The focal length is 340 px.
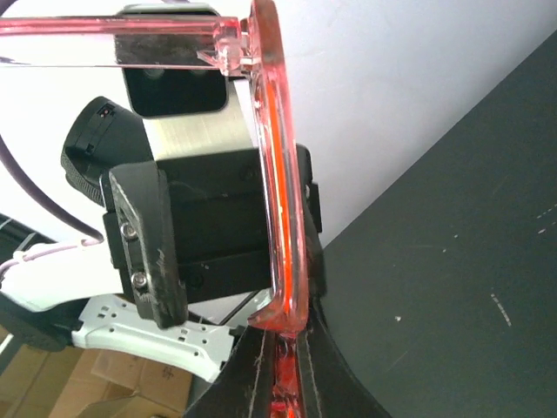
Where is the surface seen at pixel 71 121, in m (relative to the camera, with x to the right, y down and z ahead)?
(-0.369, -0.161, 0.613)

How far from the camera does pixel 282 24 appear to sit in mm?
554

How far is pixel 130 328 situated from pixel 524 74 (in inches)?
27.40

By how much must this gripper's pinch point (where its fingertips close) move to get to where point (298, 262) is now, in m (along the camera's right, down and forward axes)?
(0.003, -0.020, -0.011)

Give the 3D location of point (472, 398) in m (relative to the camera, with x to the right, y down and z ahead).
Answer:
(0.201, 0.192, 0.344)

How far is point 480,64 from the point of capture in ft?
1.959

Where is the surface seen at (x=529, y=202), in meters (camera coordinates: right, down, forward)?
(0.312, -0.009, 0.413)

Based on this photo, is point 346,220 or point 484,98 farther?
point 346,220

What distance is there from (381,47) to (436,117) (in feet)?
0.560

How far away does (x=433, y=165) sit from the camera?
1.929 feet

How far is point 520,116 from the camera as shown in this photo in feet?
1.633

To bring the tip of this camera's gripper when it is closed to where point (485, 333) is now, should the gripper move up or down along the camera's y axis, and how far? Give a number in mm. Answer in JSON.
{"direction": "down", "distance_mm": 102}

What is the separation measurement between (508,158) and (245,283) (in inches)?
18.66

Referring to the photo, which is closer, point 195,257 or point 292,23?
point 195,257

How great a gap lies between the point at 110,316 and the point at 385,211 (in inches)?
18.53

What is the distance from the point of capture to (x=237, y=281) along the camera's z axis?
0.530ft

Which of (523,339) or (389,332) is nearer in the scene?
(523,339)

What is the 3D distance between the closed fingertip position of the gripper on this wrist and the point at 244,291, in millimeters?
71

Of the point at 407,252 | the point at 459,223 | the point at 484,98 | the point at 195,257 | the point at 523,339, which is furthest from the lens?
the point at 484,98

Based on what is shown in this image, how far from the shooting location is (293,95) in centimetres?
60.9

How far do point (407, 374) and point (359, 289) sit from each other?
0.537 ft

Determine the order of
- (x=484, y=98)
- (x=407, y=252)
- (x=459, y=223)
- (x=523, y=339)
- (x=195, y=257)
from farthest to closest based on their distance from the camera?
(x=484, y=98), (x=407, y=252), (x=459, y=223), (x=523, y=339), (x=195, y=257)

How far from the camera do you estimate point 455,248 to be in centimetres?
45.9

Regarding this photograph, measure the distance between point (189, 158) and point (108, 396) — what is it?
733 mm

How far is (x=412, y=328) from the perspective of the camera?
17.42 inches

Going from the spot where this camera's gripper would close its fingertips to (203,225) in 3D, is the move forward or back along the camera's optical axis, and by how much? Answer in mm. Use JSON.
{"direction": "forward", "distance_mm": 58}

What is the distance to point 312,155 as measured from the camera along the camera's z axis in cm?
66.4
